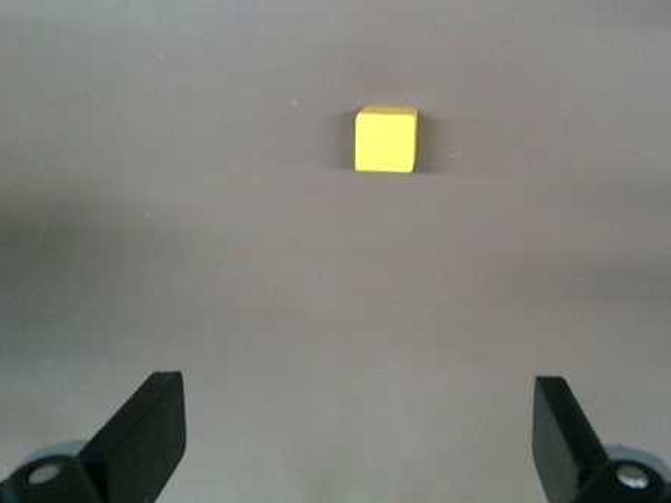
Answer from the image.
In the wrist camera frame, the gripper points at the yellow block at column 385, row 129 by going up.
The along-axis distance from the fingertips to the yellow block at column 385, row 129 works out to 34.7 cm.
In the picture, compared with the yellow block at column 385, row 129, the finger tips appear lower.
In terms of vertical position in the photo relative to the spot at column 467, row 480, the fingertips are further up.
